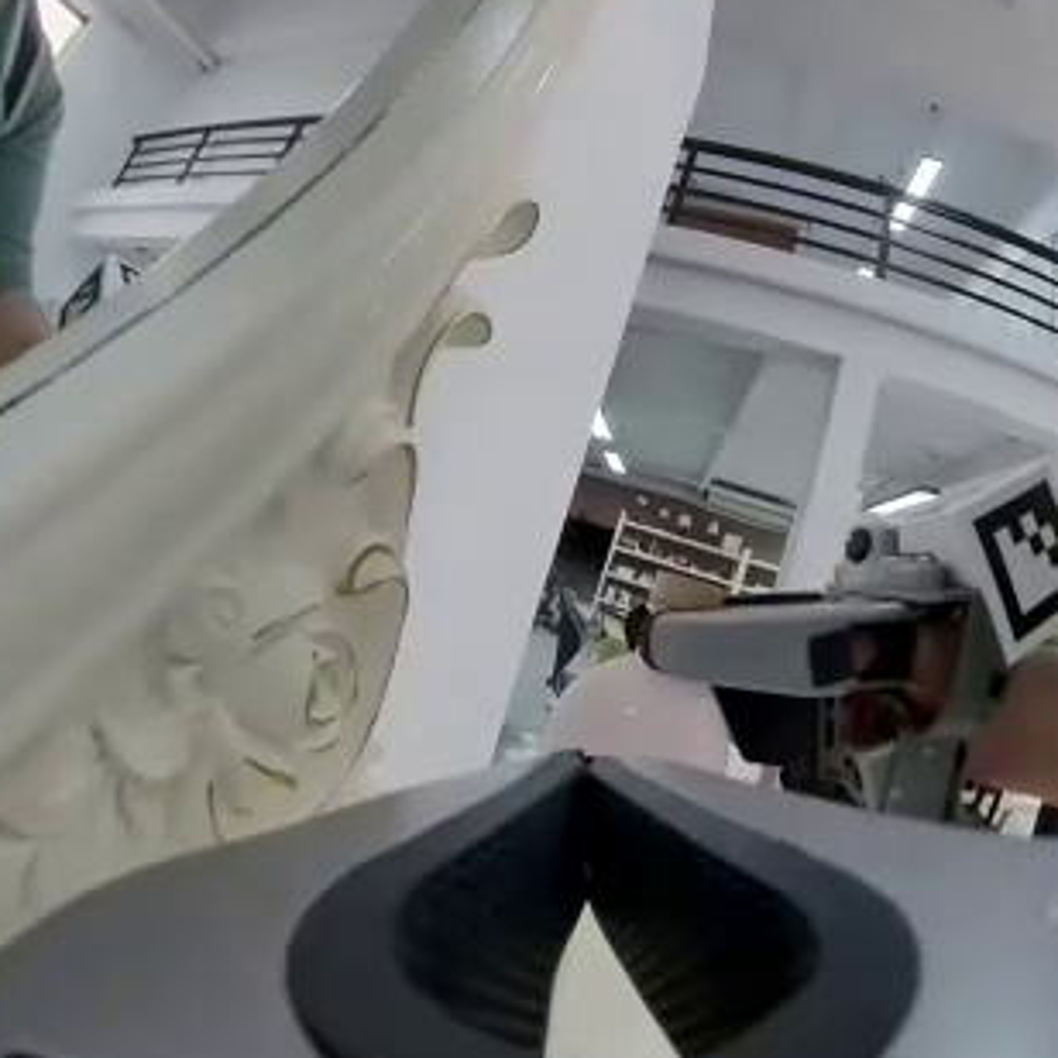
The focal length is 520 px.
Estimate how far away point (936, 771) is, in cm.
18.0
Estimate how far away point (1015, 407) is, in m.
2.384
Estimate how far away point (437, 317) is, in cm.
19.7
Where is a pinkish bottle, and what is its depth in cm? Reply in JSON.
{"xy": [647, 705], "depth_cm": 19.7}
